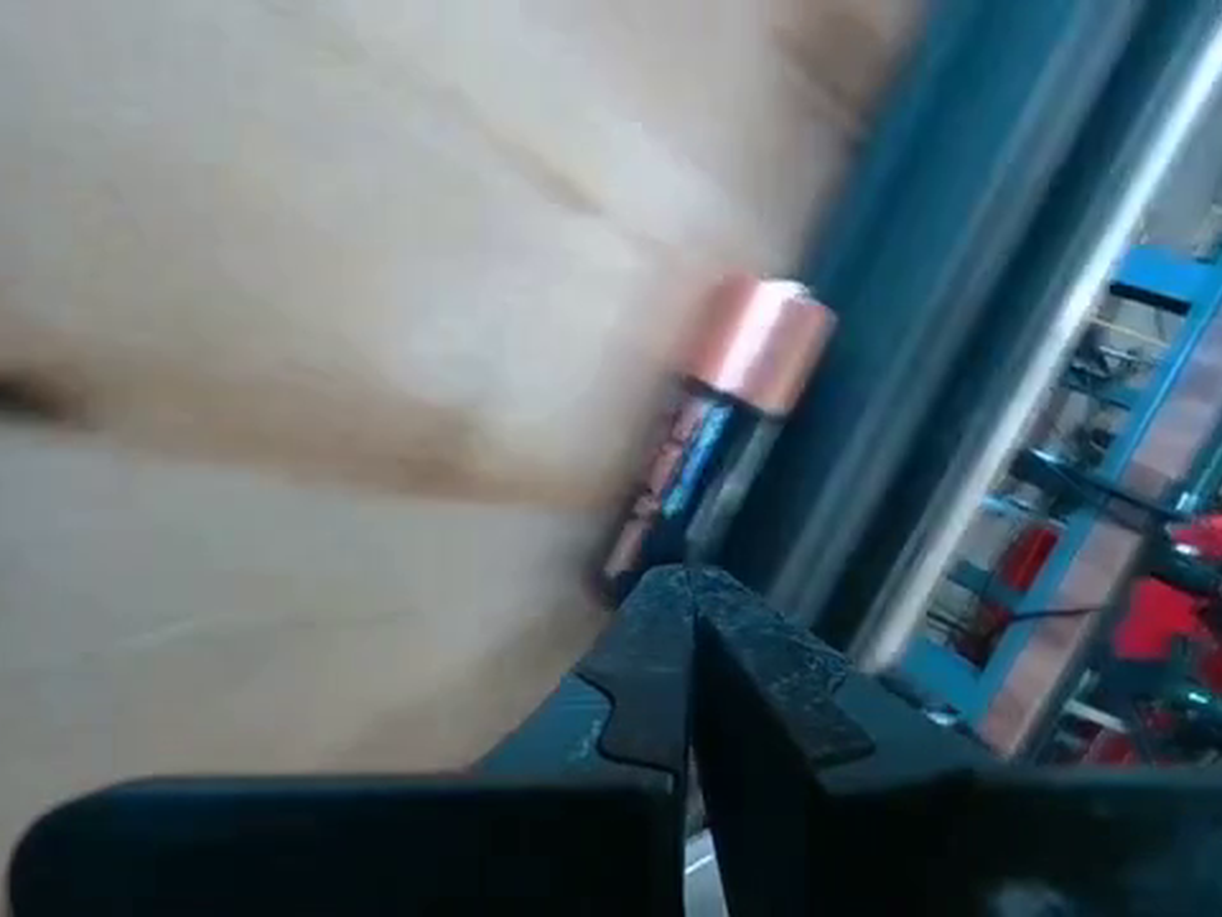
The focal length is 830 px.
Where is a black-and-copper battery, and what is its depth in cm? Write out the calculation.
Pixel: (757, 347)
Opposite edges: (643, 572), (788, 280)
Size in pixels = √((788 − 643)² + (572 − 280)²) = 326 px
Real size ≈ 5.0 cm
Depth = focal length × real size ÷ size in pixels = 830 × 5.0 ÷ 326 = 12.7 cm
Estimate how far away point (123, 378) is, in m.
0.065
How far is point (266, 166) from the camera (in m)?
0.066
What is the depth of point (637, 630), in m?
0.084
